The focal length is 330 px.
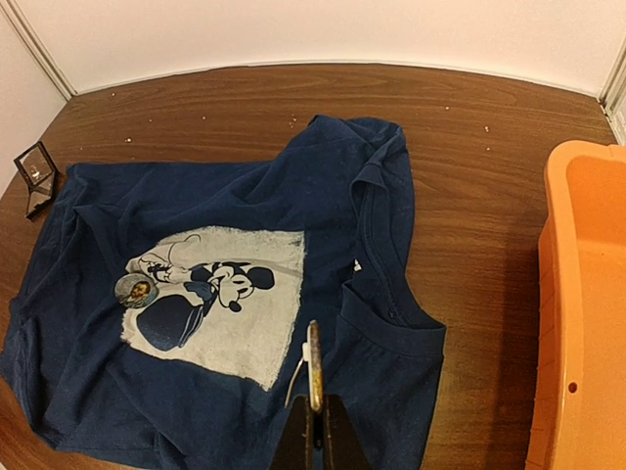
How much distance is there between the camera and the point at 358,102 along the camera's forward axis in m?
0.415

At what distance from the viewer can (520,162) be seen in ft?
1.086

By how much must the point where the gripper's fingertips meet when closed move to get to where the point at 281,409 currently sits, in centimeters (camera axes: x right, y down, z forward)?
(-3.0, 8.2, 13.8)

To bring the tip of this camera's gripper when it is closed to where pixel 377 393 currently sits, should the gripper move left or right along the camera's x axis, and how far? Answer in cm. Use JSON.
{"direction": "right", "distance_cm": 4.1}

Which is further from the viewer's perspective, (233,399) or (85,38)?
(85,38)

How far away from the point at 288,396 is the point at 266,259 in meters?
0.127

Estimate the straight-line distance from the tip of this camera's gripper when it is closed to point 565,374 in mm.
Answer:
138

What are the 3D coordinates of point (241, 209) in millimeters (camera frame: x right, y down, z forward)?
(-73, -22, 311)

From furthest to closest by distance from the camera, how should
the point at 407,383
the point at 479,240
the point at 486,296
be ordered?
the point at 479,240 > the point at 486,296 > the point at 407,383

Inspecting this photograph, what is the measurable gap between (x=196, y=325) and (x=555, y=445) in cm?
29.1

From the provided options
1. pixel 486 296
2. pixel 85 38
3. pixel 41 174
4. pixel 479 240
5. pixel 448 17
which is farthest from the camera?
pixel 85 38

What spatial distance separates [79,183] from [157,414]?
1.214 ft

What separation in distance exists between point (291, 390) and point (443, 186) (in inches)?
9.66

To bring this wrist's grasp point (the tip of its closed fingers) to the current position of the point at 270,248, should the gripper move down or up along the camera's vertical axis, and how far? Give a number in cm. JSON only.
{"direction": "up", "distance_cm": 3.9}

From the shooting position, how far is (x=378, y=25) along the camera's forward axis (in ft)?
1.416

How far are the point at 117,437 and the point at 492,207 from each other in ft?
1.418

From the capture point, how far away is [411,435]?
21.2 centimetres

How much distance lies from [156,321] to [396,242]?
0.243 metres

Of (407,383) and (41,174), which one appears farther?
(41,174)

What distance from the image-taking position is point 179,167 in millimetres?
394

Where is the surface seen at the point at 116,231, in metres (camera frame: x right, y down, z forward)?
(-0.237, -0.001, 0.344)

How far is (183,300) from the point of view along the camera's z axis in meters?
0.303

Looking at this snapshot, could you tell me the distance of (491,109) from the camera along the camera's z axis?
38.0 centimetres

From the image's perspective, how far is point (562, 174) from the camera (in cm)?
19.2

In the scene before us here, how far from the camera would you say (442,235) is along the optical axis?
301mm

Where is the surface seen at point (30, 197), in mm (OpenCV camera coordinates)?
(-513, -62, 437)

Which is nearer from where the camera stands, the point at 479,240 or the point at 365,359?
the point at 365,359
